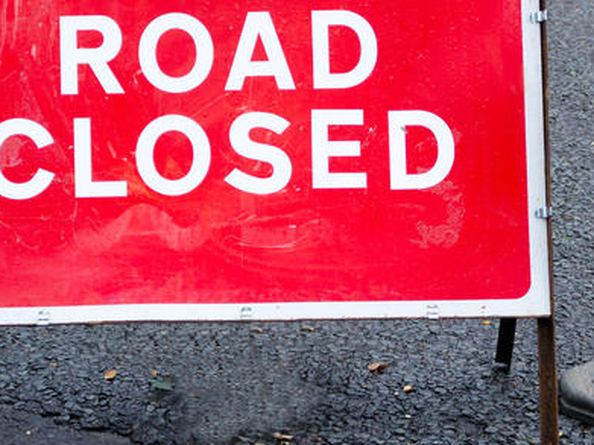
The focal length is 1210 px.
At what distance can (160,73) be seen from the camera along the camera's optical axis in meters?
3.64

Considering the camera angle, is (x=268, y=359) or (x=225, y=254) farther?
(x=268, y=359)

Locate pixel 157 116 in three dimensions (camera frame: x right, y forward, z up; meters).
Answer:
(-0.42, 3.64, 0.32)

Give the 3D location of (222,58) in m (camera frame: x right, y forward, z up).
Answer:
(-0.22, 3.64, 0.49)

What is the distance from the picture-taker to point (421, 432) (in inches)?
155

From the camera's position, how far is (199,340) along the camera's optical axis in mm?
4611

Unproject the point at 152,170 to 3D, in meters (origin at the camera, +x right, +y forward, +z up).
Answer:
(-0.43, 3.64, 0.15)

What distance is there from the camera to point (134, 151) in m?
3.63

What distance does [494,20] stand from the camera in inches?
140

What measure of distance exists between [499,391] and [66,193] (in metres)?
1.61

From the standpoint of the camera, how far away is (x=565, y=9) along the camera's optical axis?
7.60m

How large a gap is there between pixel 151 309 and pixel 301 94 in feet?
2.53

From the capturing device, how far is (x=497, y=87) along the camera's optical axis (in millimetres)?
3556

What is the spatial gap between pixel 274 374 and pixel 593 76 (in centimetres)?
329

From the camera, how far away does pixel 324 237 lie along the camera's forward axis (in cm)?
361

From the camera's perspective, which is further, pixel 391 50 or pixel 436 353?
pixel 436 353

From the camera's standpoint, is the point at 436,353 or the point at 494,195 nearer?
the point at 494,195

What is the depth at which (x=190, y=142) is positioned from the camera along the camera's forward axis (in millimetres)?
3634

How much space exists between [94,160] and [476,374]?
5.11 feet

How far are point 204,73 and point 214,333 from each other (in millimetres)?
1347

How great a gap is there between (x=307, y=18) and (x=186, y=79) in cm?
41
